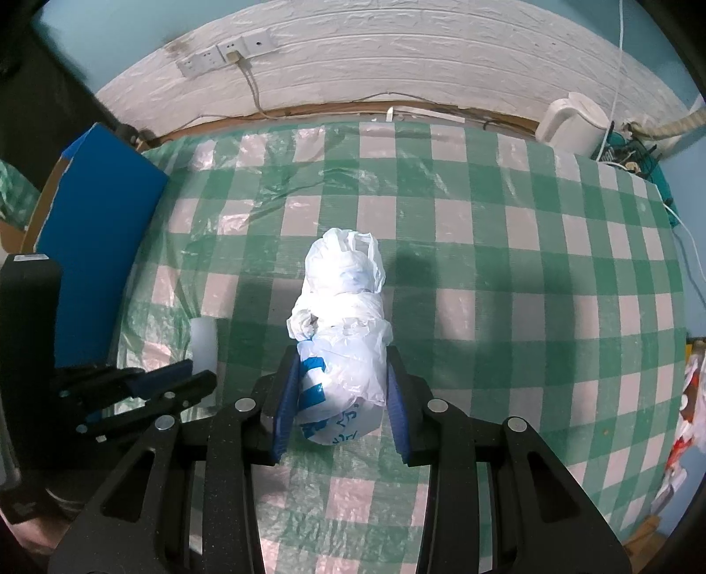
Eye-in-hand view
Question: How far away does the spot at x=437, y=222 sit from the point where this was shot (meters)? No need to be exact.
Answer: I'd say 0.19 meters.

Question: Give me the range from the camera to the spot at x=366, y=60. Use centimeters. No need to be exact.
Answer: I'd estimate 53 centimeters.

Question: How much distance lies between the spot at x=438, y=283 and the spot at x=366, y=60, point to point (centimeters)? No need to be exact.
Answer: That's roughly 68 centimeters.

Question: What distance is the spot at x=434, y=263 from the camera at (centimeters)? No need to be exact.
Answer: Approximately 19 centimeters.

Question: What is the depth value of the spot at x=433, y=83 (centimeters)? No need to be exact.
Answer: The spot at x=433, y=83 sits about 56 centimeters away.

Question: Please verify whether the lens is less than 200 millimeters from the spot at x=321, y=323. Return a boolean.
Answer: True

